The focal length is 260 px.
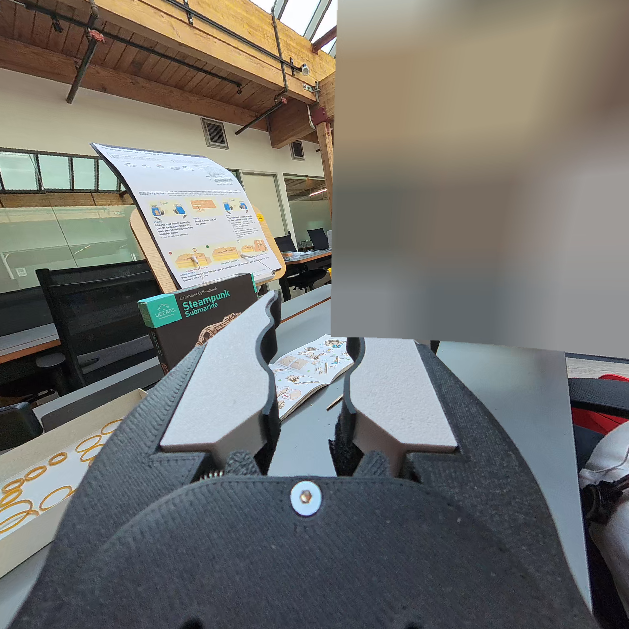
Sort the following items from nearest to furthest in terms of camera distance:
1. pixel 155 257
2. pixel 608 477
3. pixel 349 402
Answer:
pixel 349 402 < pixel 608 477 < pixel 155 257

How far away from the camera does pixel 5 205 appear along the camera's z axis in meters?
2.953

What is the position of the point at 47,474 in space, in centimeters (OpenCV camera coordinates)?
(-32.3, 19.4, 32.0)

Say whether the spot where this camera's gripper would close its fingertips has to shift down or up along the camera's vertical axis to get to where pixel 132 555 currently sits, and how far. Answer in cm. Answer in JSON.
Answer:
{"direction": "down", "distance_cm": 5.4}

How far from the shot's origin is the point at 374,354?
0.090 metres

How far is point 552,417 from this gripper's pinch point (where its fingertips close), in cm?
29.4

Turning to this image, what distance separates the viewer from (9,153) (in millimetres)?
2853

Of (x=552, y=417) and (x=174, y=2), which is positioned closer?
(x=552, y=417)

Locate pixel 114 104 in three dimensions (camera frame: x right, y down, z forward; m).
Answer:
(-2.599, -2.723, 3.430)

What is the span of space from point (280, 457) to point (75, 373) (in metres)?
1.351

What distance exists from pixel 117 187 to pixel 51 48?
143.2 cm

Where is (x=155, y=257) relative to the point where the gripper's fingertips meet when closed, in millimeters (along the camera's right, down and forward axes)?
(-329, -103, 395)

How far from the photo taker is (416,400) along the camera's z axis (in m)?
0.073

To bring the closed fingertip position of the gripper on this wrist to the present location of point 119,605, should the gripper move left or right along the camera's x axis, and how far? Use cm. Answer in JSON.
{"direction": "left", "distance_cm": 2.8}

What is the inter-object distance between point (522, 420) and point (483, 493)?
29.2cm

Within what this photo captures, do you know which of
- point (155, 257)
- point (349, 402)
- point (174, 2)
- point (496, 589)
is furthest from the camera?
point (174, 2)

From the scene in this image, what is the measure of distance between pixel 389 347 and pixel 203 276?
1.914 feet

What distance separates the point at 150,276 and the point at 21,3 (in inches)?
133.17

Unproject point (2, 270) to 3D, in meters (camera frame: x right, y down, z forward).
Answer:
(-3.430, -0.488, 2.904)

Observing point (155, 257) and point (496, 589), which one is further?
point (155, 257)

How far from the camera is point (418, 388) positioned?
3.02 inches

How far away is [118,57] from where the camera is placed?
125.65 inches

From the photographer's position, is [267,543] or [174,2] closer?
[267,543]

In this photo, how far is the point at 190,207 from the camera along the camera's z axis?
2.043 ft

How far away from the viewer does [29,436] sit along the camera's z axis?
1.294 ft

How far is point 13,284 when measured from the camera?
2.946 metres

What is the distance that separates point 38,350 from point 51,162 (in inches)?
127.62
